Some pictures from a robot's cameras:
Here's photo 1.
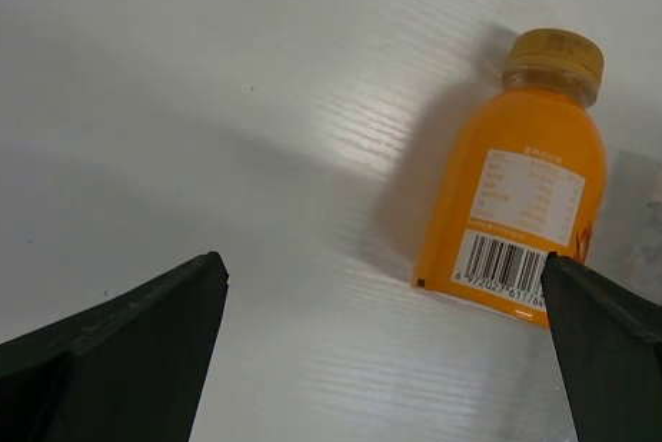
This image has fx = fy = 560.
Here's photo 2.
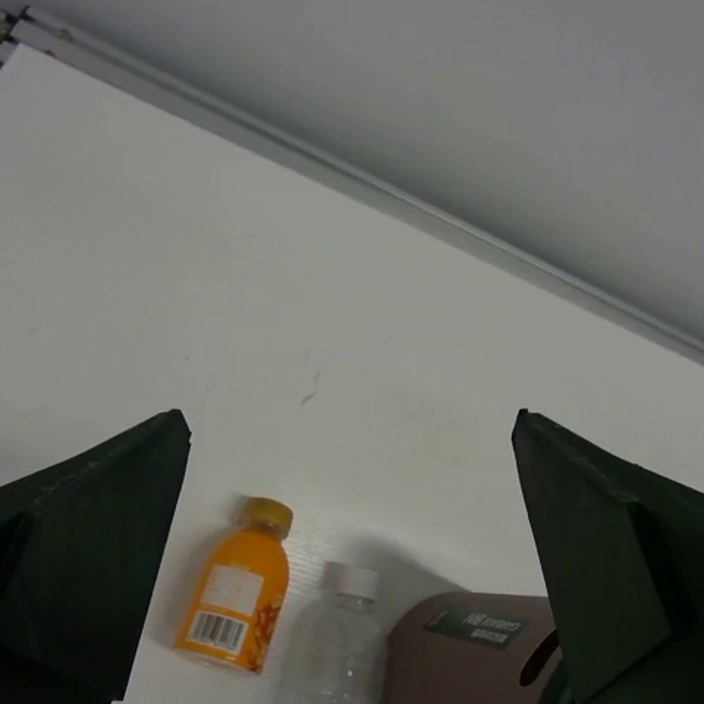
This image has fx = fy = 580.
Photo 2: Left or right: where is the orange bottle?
Left
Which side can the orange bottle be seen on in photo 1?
Right
